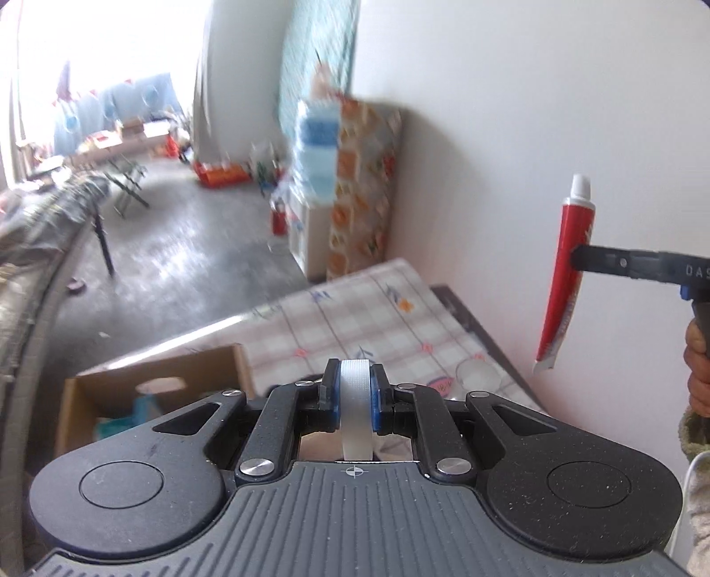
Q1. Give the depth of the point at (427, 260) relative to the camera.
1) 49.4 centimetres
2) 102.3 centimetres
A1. 2)

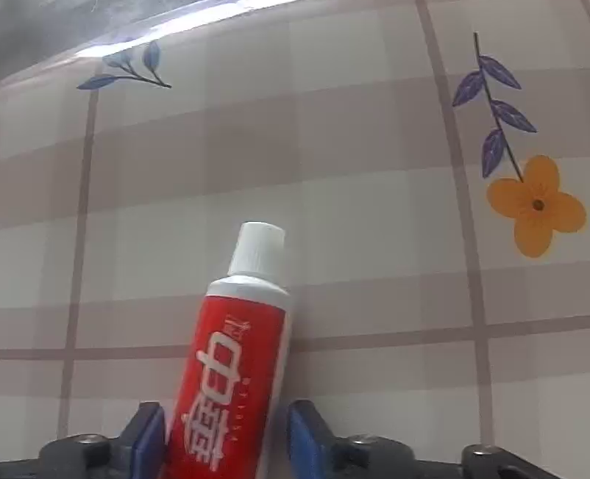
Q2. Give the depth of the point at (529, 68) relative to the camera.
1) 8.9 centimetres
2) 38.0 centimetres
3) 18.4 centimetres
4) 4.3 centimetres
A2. 3)

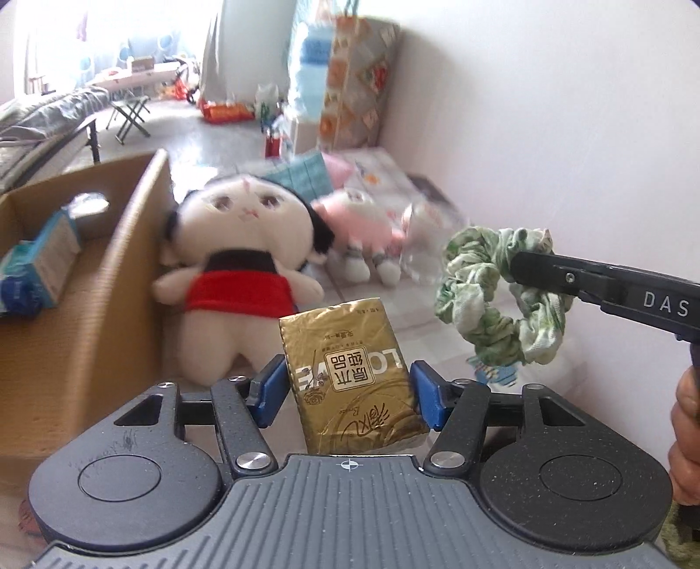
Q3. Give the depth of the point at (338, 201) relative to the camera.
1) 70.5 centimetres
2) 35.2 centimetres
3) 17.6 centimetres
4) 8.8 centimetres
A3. 2)

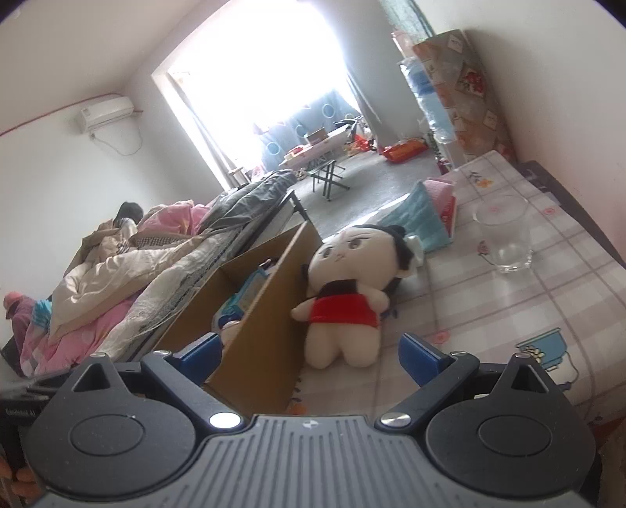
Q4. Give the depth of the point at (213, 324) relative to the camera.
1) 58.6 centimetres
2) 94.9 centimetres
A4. 1)

